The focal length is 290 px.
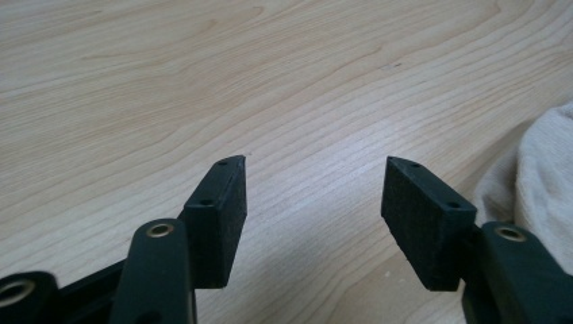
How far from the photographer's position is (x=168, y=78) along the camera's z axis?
0.644 ft

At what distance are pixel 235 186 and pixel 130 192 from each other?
9.0cm

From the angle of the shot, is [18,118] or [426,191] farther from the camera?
[18,118]

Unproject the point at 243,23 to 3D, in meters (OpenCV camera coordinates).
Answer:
(-0.034, -0.111, 0.233)

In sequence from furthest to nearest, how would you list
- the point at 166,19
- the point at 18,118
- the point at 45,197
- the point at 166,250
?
the point at 166,19 > the point at 18,118 > the point at 45,197 > the point at 166,250

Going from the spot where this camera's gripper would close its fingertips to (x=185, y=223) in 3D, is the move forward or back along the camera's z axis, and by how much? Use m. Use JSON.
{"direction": "back", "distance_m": 0.041}

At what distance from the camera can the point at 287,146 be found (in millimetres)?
167

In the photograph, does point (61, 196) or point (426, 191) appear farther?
point (61, 196)

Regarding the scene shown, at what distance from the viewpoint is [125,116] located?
177 mm

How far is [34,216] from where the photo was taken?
0.141 m

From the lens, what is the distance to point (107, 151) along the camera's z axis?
16.3 cm

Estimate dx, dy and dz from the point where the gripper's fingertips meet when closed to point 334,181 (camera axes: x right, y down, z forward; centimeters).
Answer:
(1.6, 0.3, 4.2)

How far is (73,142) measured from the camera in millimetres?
166

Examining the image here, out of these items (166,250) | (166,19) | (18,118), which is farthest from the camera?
(166,19)

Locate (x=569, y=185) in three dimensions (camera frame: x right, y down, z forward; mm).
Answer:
(150, 12, 155)

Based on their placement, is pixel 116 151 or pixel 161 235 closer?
pixel 161 235

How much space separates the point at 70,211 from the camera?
14.3 centimetres

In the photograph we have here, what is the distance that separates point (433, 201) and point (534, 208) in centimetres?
11.5

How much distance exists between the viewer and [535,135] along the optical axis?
164mm

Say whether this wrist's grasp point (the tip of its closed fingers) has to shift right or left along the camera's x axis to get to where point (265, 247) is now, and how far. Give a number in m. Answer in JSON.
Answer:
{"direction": "left", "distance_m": 0.019}

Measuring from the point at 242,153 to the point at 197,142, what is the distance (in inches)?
1.07

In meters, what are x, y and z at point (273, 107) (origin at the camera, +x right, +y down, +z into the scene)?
(-0.008, -0.034, 0.184)

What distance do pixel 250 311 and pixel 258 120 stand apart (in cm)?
10.4

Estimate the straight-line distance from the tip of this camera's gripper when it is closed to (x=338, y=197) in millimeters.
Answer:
41

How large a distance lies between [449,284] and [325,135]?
0.361 feet

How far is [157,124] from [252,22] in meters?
0.119

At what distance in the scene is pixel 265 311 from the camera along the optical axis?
0.121 metres
